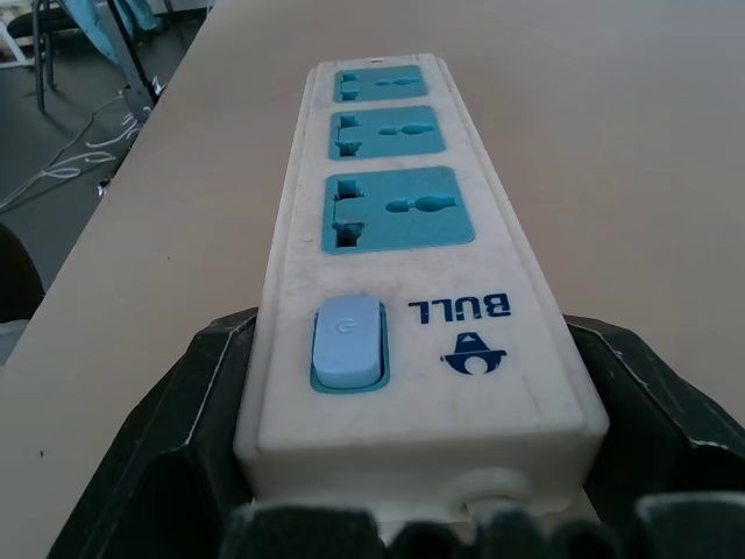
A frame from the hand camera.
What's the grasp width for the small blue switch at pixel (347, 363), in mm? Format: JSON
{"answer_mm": 10}
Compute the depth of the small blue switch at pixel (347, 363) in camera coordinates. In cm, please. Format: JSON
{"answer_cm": 7.0}
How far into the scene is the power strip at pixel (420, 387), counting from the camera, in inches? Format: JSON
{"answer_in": 2.8}
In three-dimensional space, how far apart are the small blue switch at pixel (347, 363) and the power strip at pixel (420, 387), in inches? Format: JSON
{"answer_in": 0.5}
